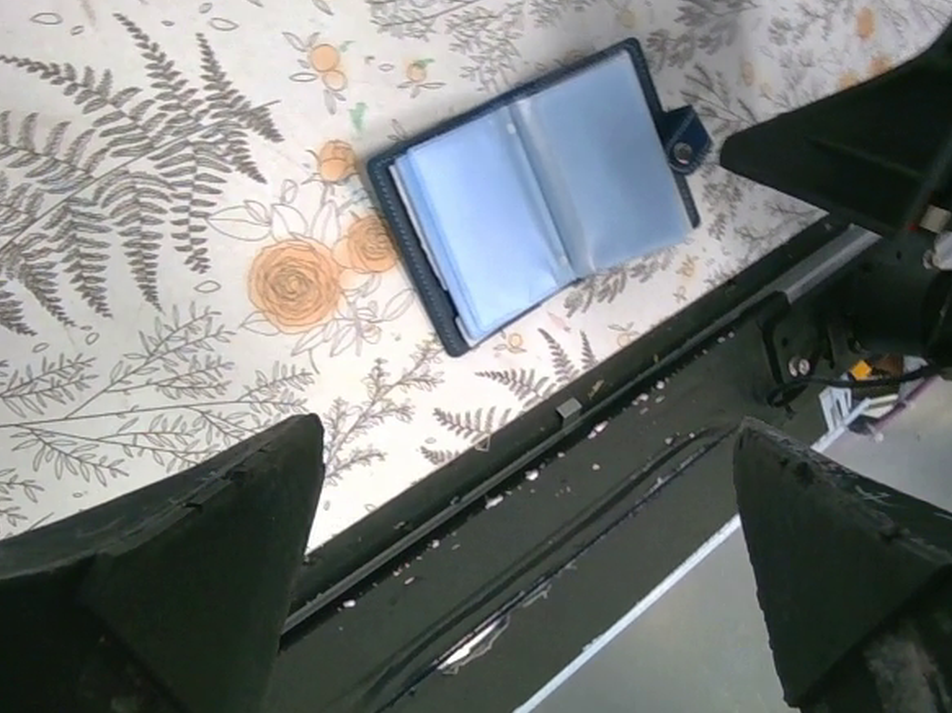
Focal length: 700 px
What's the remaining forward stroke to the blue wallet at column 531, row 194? 20.1 cm
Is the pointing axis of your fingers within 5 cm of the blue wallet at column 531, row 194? no
